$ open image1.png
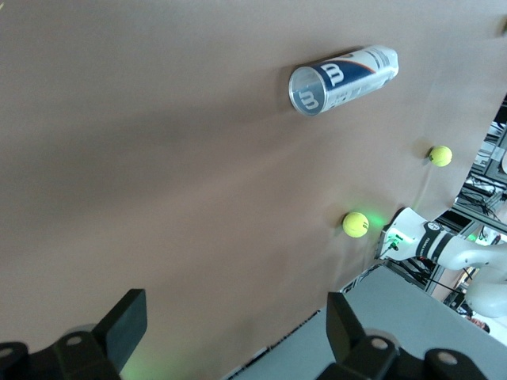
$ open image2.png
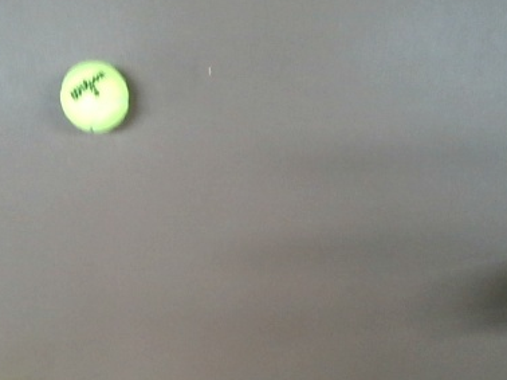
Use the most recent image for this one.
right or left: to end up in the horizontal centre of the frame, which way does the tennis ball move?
right
